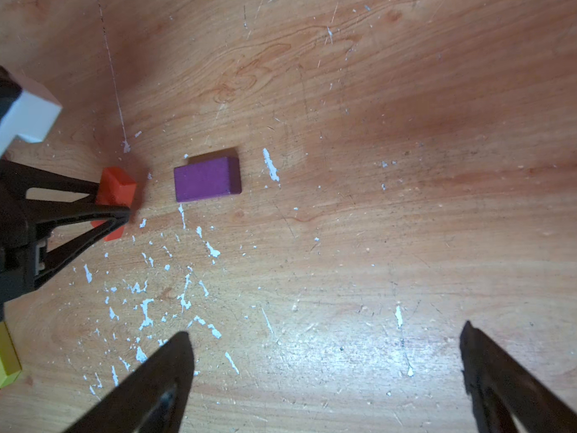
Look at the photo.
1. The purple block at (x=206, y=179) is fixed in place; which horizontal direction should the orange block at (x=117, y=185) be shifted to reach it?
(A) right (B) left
(A) right
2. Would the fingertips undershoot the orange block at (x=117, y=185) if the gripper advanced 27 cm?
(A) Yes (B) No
(B) No
